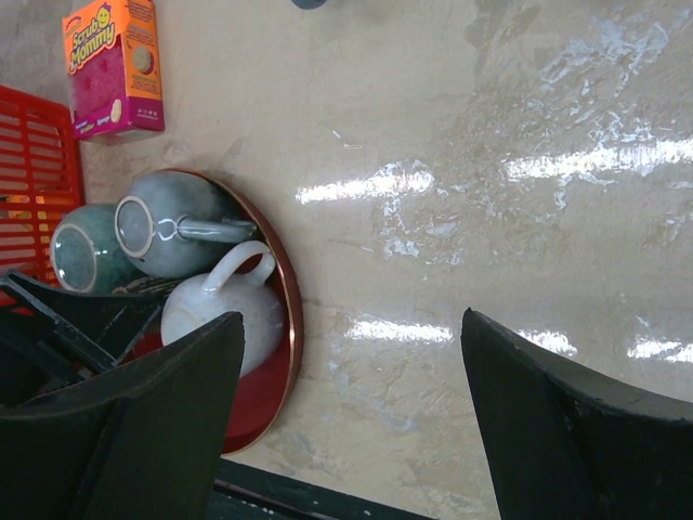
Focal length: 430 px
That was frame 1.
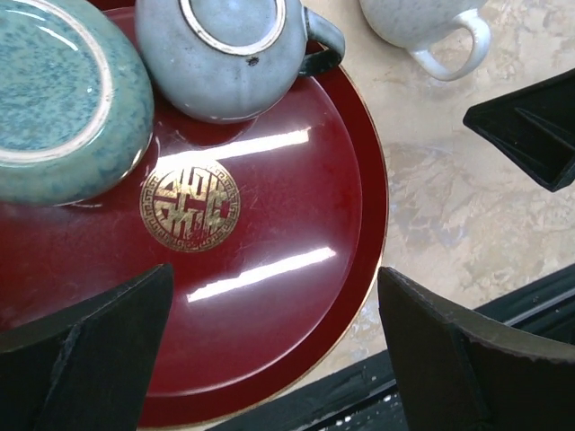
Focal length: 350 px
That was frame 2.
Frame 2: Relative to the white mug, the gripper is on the left.
